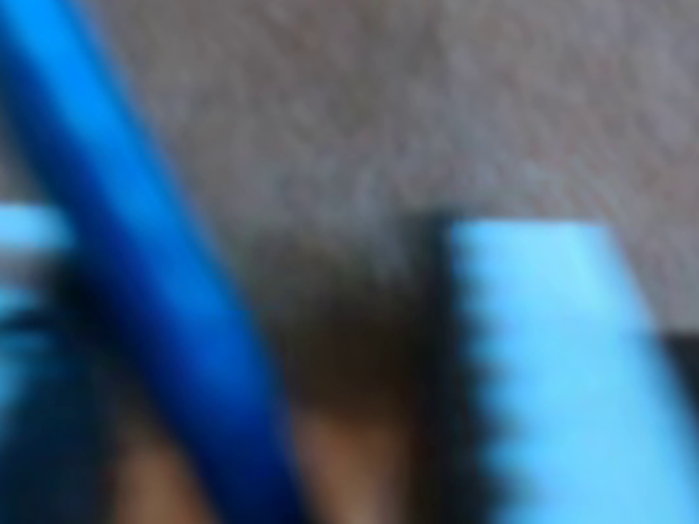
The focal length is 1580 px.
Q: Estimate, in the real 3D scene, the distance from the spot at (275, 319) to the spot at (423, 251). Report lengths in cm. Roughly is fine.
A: 1cm
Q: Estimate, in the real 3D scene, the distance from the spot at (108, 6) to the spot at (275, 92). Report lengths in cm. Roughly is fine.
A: 1cm
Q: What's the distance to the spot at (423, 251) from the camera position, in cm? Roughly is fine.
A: 9cm
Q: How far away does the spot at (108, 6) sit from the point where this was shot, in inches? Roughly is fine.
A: 3in
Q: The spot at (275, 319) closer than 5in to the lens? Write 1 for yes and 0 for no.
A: 1
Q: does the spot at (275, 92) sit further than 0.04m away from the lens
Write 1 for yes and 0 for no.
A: 1
